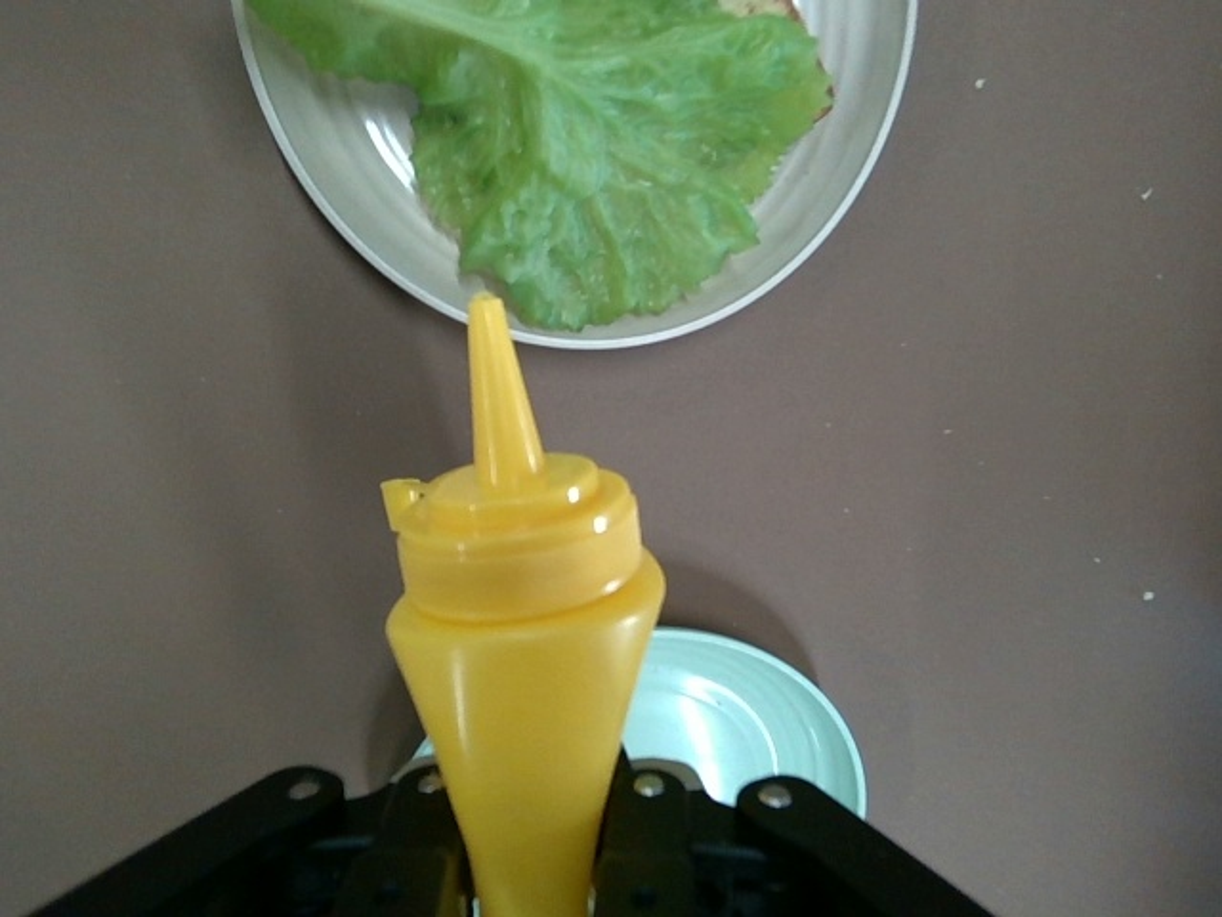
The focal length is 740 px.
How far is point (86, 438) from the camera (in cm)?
25.5
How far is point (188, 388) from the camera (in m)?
0.255
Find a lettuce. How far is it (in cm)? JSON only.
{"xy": [600, 138], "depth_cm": 21.2}
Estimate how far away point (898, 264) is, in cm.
27.8
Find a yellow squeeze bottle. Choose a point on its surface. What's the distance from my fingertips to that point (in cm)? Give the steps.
Where the fingertips would meet: pixel (567, 731), depth ≈ 16.4 cm
Yellow squeeze bottle: pixel (524, 619), depth ≈ 10.1 cm
Forward = object depth − fingertip depth = 10.1 − 16.4 = -6.3 cm
Right of the fingertips ≈ -0.2 cm
Down from the fingertips ≈ -3.8 cm
Distance = √(forward² + right² + down²) = √((-6.3)² + (-0.2)² + (-3.8)²) = 7.4 cm
